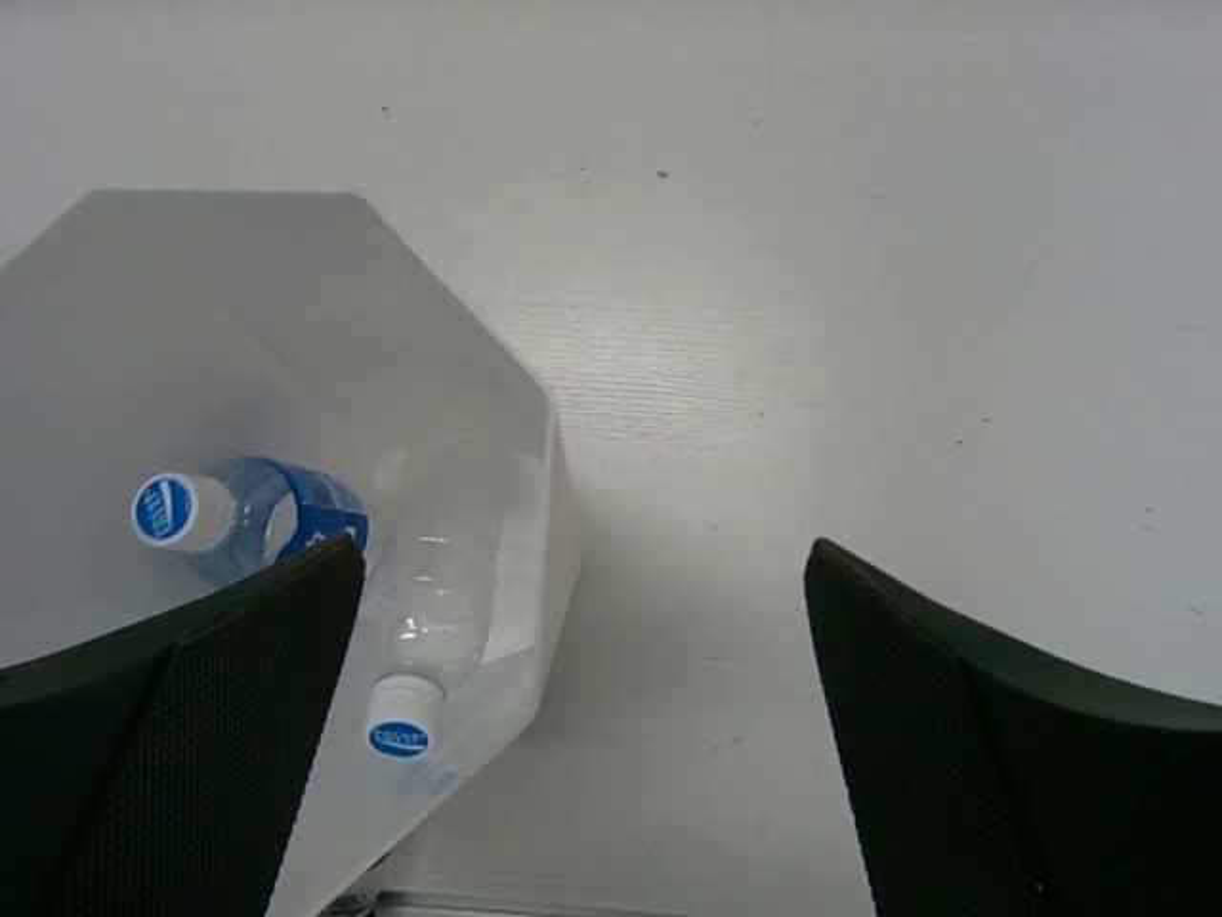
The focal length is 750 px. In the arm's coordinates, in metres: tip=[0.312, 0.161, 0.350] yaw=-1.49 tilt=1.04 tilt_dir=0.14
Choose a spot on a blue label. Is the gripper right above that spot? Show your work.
Blue label: at (401, 740)
Going straight down, the gripper lands at: (651, 572)
Error right in the picture ≈ -0.095 m
Error up in the picture ≈ -0.072 m
Picture right, in the arm's axes = (cos(yaw), sin(yaw)) = (cos(-1.49), sin(-1.49)) = (0.081, -0.997)
Picture up, in the arm's axes = (-sin(yaw), cos(yaw)) = (0.997, 0.081)
Move = error right × picture right + error up × picture up = -0.095 × (0.081, -0.997) + (-0.072) × (0.997, 0.081) = (-0.079, 0.089) m
Goal = tip + move = (0.312, 0.161) + (-0.079, 0.089) = (0.233, 0.250) m
Length of the move = √((-0.079)² + 0.089²) = 0.119 m
Lined up (within 0.02 m)? 0.119 ≥ 0.02, so no
